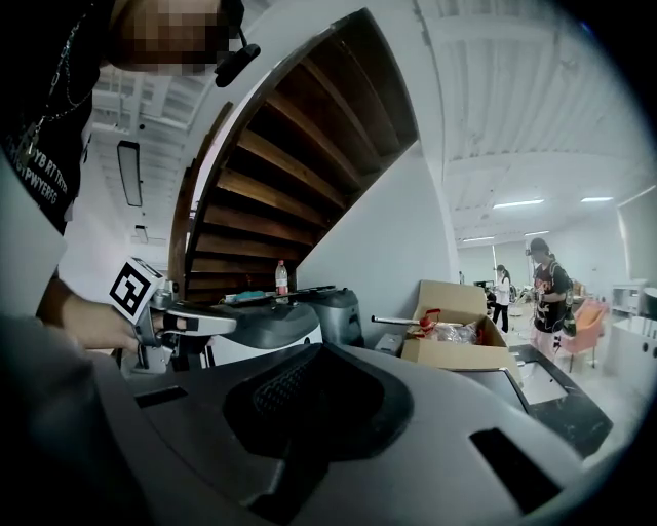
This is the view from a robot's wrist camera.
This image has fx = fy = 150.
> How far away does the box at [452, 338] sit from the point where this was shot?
The depth is 62.3 centimetres.
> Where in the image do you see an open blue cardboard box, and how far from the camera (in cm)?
There isn't an open blue cardboard box in this view.
